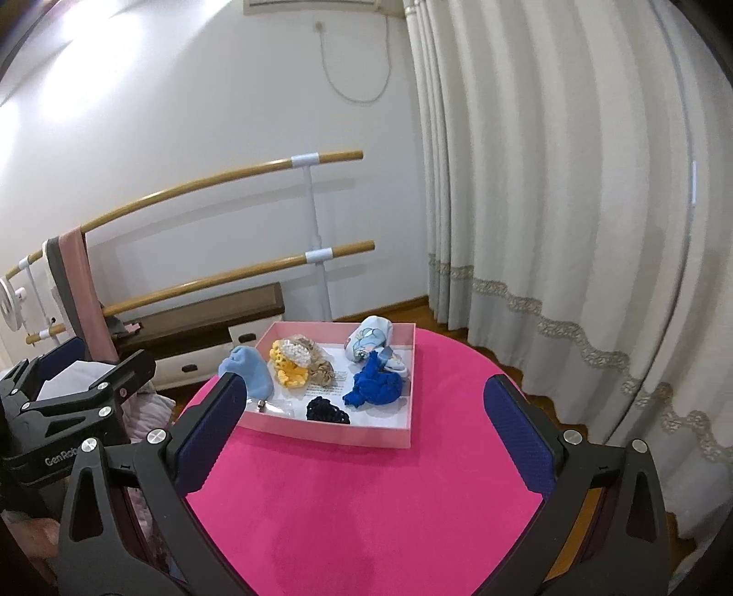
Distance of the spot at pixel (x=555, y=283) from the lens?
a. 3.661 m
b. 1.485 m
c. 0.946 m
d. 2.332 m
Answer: c
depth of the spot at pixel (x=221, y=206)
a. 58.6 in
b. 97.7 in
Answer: a
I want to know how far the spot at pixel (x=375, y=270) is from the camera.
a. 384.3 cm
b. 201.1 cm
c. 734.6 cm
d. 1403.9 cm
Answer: b
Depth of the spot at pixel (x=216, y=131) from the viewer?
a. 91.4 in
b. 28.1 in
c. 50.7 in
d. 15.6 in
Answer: c
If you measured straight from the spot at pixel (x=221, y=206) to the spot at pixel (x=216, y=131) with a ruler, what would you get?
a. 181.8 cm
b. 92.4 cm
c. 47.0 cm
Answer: c
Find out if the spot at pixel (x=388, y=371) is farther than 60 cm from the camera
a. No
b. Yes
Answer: a
